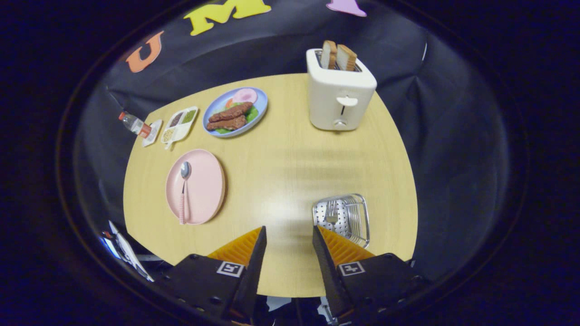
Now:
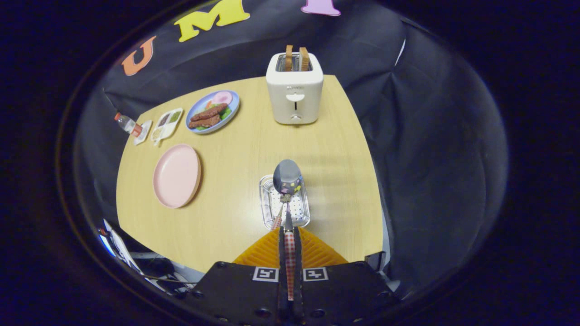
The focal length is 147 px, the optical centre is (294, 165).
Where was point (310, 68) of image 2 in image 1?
[357, 68]
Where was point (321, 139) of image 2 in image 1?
[362, 147]
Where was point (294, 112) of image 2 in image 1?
[339, 117]
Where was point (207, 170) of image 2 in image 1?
[232, 181]
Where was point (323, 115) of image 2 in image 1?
[363, 121]
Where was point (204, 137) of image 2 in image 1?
[226, 141]
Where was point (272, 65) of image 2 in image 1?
[313, 62]
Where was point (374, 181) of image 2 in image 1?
[411, 192]
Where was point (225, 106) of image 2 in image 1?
[250, 105]
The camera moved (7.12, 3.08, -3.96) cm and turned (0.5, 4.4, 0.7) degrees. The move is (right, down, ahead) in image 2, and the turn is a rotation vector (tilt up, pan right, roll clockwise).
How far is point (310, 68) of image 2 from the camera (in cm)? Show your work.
Match in image 1: (357, 68)
Lens distortion: too large to triangulate
Depth ~ 26.6 cm
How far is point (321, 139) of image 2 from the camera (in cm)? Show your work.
Match in image 1: (362, 147)
Lens distortion: too large to triangulate
Depth ~ 38.5 cm
